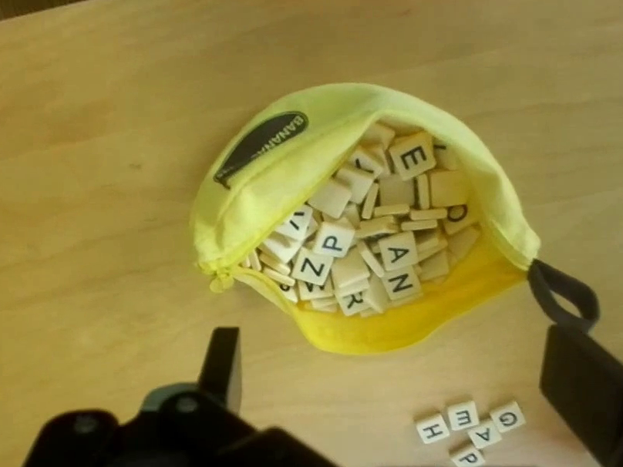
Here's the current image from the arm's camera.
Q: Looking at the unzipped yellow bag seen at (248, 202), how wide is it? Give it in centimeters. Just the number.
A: 14.8
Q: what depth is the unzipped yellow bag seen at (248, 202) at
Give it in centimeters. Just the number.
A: 26.4
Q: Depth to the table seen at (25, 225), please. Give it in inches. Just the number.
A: 12.4
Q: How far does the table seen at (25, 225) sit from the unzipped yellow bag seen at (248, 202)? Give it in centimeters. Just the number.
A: 13.9
